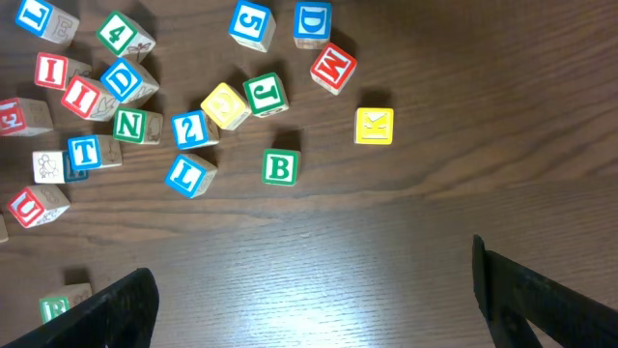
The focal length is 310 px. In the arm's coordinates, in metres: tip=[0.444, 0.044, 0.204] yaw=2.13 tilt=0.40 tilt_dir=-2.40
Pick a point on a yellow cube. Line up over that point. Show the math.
Yellow cube: at (374, 119)
Where the gripper would land: (324, 201)
Offset right in the image ≈ 0.043 m
Offset up in the image ≈ 0.074 m
Image right, in the arm's axes = (cos(yaw), sin(yaw)) = (cos(2.13), sin(2.13)) = (-0.531, 0.848)
Image up, in the arm's axes = (-sin(yaw), cos(yaw)) = (-0.848, -0.531)
Move = offset right × image right + offset up × image up = 0.043 × (-0.531, 0.848) + 0.074 × (-0.848, -0.531) = (-0.086, -0.003) m
New position = tip + move = (0.444, 0.044) + (-0.086, -0.003) = (0.358, 0.041) m
Distance to move = √((-0.086)² + (-0.003)²) = 0.086 m
Already lined up (within 0.02 m)? 0.086 ≥ 0.02, so no
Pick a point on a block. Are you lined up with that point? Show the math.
Block: at (191, 173)
Where the gripper would land: (324, 201)
Offset right in the image ≈ -0.118 m
Offset up in the image ≈ 0.028 m
Image right, in the arm's axes = (cos(yaw), sin(yaw)) = (cos(2.13), sin(2.13)) = (-0.531, 0.848)
Image up, in the arm's axes = (-sin(yaw), cos(yaw)) = (-0.848, -0.531)
Move = offset right × image right + offset up × image up = -0.118 × (-0.531, 0.848) + 0.028 × (-0.848, -0.531) = (0.039, -0.115) m
New position = tip + move = (0.444, 0.044) + (0.039, -0.115) = (0.483, -0.071) m
Distance to move = √(0.039² + (-0.115)²) = 0.121 m
Lined up (within 0.02 m)? 0.121 ≥ 0.02, so no
